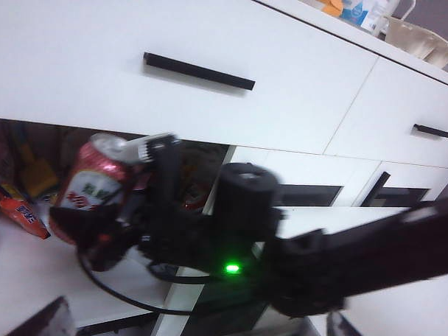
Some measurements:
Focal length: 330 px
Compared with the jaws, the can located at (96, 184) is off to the left.
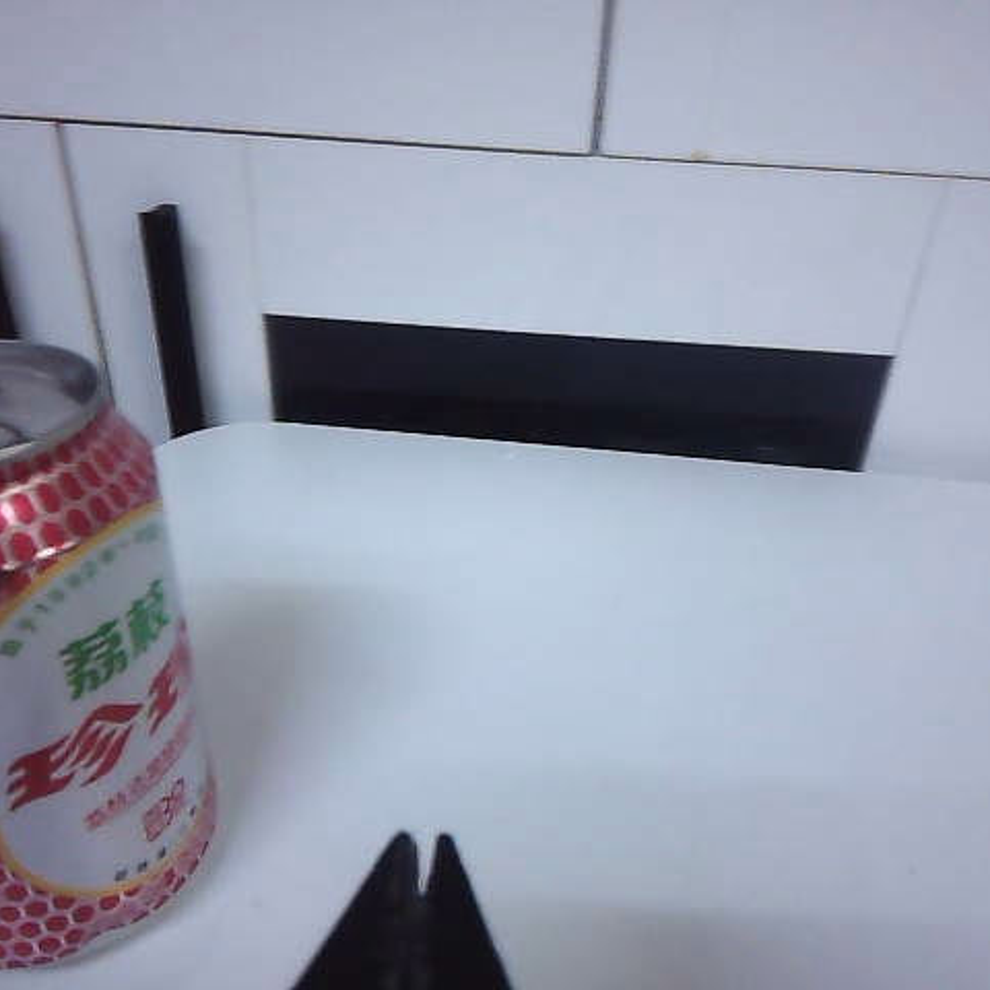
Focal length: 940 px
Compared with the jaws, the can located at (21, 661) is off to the left.
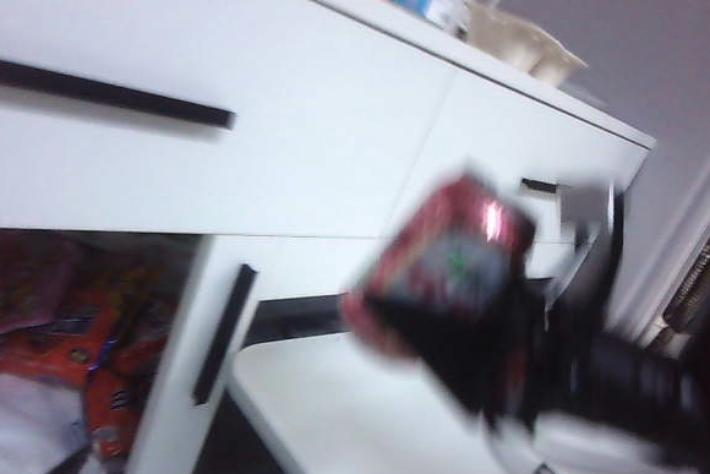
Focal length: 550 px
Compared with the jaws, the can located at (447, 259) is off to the right.
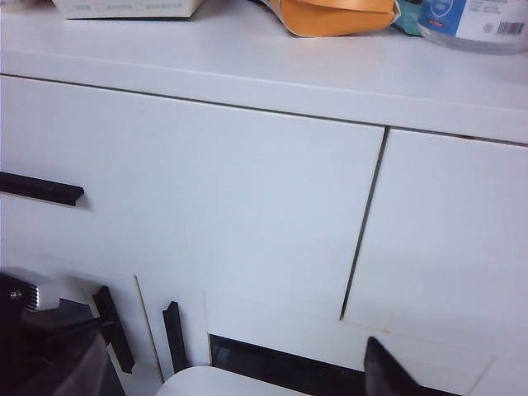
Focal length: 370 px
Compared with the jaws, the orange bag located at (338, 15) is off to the right.
